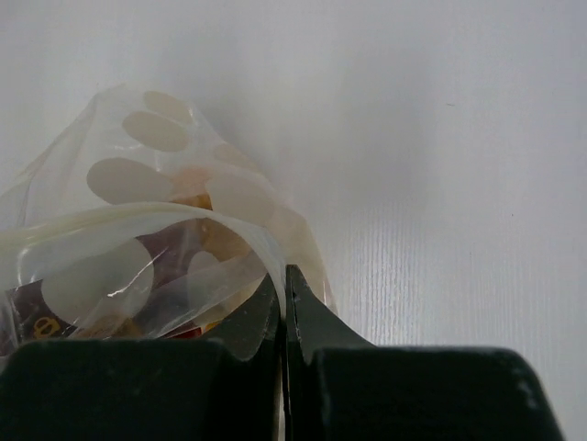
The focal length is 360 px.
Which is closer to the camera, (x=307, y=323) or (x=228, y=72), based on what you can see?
(x=307, y=323)

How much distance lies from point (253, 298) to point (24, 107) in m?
0.284

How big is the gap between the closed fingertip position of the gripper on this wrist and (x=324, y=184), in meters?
0.133

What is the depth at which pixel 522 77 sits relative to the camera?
0.888ft

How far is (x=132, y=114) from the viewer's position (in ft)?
0.891

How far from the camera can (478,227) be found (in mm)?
267

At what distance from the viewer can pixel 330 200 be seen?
269 mm

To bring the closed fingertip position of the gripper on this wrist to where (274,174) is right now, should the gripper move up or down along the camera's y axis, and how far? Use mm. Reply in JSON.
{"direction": "up", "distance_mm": 57}

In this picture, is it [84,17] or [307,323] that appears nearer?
[307,323]

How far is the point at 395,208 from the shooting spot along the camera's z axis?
0.268 m

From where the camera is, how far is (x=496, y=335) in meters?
0.264

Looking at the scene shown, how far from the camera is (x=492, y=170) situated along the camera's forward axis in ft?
0.881

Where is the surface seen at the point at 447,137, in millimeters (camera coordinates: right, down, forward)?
(116, -65, 270)

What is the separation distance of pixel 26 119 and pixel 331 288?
10.59 inches

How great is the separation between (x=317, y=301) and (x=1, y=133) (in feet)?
0.997

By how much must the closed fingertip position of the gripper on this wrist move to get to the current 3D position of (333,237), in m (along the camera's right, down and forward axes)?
(0.033, -0.010, 0.119)

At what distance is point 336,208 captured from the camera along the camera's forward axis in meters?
0.269

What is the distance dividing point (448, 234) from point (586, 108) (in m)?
0.143

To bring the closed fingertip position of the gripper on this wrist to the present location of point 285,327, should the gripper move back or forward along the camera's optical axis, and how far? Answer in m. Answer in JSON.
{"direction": "back", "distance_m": 0.058}

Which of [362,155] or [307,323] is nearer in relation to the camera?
[307,323]

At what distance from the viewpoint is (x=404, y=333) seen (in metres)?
0.265

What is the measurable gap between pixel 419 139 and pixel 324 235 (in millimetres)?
102

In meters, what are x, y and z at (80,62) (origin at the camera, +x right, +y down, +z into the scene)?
(-0.166, -0.126, 0.277)

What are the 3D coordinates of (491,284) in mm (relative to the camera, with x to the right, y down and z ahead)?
(147, 45, 265)

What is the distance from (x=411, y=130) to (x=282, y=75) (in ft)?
0.347
